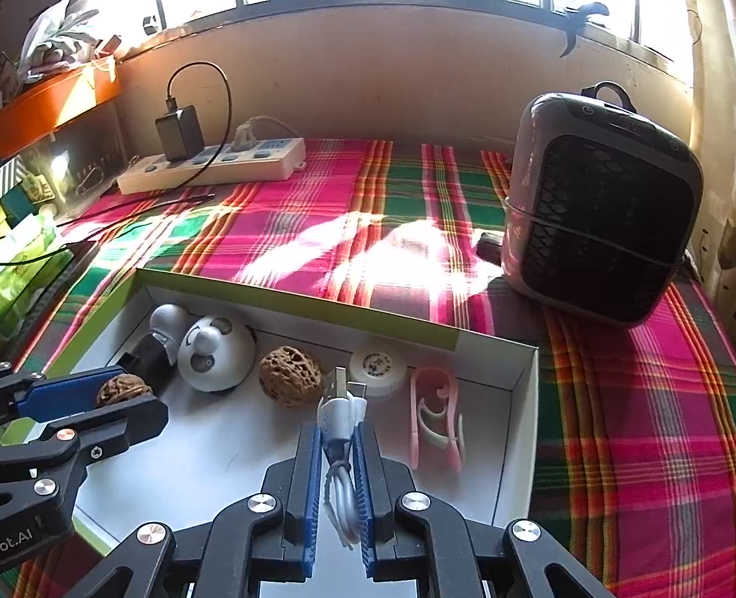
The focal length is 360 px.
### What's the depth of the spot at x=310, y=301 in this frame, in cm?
I'd estimate 17 cm.

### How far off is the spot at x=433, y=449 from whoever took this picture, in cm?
It's about 15 cm away.

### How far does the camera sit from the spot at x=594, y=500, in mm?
Looks like 125 mm.

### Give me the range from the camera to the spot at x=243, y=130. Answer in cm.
Its depth is about 37 cm.

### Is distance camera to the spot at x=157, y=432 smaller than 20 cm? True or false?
true

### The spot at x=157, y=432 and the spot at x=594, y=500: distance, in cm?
Approximately 20 cm.

